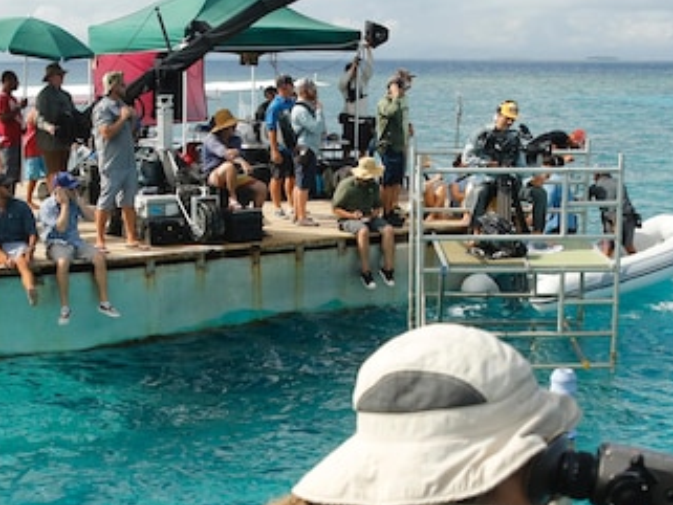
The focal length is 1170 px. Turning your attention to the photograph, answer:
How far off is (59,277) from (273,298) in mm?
2810

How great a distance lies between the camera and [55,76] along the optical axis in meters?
14.6

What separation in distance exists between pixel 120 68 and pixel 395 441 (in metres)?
20.2

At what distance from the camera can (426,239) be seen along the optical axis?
1335 centimetres

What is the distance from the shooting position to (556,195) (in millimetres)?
17238

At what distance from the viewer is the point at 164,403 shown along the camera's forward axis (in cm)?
1204

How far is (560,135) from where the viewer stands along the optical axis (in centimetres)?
1591

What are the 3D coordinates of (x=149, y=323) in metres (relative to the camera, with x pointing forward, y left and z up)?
(13.73, 2.20, -0.85)

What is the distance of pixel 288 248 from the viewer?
14508mm

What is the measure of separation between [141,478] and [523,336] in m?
4.79

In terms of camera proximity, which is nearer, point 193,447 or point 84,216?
point 193,447

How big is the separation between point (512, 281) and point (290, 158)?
3.66 metres

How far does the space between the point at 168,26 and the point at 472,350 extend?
15.9 m

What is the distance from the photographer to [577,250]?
13.0 meters

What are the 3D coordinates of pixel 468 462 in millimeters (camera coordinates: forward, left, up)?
(1896, -217, -344)

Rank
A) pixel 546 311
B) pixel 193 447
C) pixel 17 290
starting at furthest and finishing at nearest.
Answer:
pixel 546 311 > pixel 17 290 > pixel 193 447

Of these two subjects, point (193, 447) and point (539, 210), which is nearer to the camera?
point (193, 447)

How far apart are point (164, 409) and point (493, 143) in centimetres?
535

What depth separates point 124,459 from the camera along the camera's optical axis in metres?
10.5

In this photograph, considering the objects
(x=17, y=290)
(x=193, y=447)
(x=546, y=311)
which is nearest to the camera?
(x=193, y=447)

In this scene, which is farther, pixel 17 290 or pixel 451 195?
pixel 451 195

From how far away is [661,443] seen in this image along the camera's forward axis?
10.9 m

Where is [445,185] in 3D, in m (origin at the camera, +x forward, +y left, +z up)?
(16.50, -1.52, 0.92)
